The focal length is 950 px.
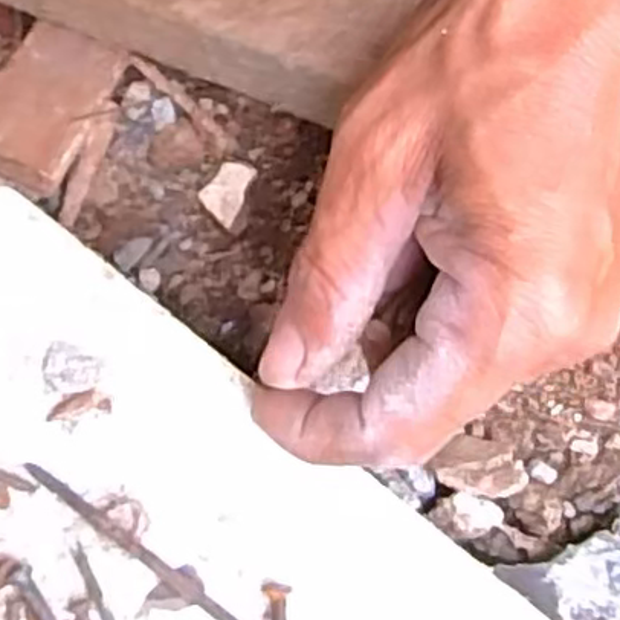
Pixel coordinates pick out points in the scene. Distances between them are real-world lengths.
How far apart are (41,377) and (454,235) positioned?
12.8 centimetres

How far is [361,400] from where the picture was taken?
21.4 cm

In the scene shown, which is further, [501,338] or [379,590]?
[379,590]

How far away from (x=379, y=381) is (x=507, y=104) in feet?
0.214

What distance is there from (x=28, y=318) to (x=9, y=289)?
0.011 metres

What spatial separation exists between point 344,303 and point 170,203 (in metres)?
0.131

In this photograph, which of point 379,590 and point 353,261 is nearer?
point 353,261

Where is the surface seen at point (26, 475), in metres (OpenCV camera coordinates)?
(-0.075, 0.044, 0.256)

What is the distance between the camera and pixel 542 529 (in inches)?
11.24

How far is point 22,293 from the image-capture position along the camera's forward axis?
275 millimetres

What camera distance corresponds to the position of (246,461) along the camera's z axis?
0.256 m

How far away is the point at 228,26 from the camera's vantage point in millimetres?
293

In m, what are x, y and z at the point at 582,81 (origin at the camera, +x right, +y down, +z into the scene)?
(0.057, -0.047, 0.196)

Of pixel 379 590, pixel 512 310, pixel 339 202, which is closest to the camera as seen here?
pixel 512 310

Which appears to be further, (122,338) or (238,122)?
(238,122)

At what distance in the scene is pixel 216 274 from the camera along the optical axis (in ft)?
1.062

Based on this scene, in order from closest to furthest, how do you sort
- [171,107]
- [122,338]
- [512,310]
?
[512,310] → [122,338] → [171,107]

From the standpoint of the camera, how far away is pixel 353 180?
8.26 inches

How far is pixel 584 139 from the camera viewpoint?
19.6cm

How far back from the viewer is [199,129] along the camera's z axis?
0.331 metres

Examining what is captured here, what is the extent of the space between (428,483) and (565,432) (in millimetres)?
47

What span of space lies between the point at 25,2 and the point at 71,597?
0.201 m

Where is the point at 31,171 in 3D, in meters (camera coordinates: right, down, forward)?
(-0.091, -0.045, 0.317)
